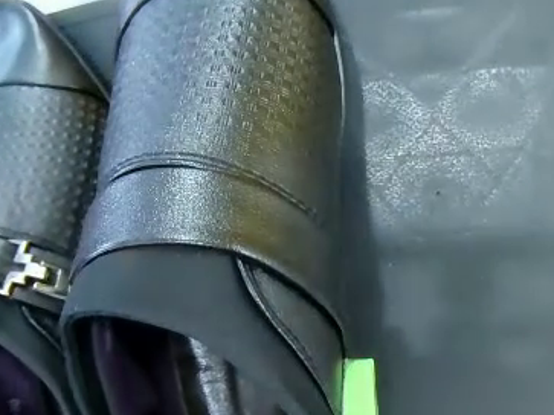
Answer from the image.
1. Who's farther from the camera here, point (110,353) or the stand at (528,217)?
stand at (528,217)
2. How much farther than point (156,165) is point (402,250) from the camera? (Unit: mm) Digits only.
107
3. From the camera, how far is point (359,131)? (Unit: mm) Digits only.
226
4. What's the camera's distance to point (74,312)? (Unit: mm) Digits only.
99
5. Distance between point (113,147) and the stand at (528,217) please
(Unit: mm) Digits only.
161
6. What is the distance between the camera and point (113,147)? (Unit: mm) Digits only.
124
